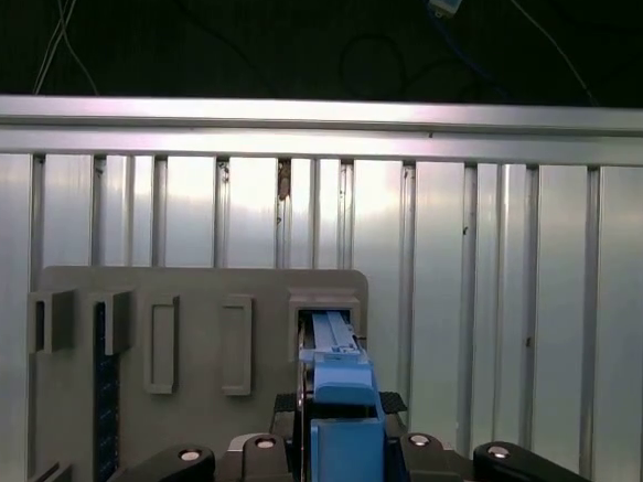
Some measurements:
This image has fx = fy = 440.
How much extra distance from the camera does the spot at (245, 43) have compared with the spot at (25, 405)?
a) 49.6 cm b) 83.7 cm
b) 83.7 cm

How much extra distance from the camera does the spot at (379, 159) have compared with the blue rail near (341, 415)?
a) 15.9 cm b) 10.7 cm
a) 15.9 cm

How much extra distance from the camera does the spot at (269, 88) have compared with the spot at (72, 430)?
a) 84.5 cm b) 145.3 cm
a) 84.5 cm

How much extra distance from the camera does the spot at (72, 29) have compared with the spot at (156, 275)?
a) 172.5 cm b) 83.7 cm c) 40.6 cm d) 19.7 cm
b) 83.7 cm

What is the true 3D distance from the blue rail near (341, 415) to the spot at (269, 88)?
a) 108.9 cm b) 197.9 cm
a) 108.9 cm

